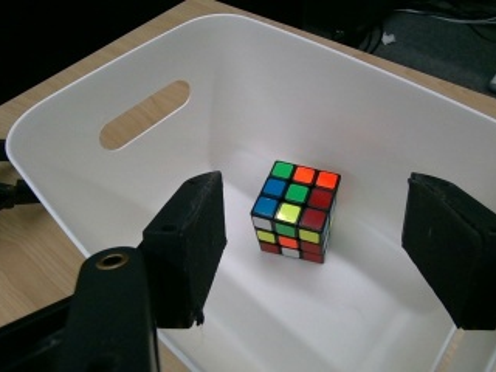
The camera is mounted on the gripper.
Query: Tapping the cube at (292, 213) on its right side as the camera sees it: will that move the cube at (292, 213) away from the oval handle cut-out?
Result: No.
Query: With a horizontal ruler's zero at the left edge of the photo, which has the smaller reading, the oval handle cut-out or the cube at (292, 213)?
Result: The oval handle cut-out.
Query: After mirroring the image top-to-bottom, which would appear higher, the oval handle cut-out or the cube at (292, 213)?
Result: The cube.
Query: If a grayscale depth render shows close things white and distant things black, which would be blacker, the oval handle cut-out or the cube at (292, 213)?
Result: The oval handle cut-out.
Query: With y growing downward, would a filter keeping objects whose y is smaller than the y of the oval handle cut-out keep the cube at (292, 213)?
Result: No.
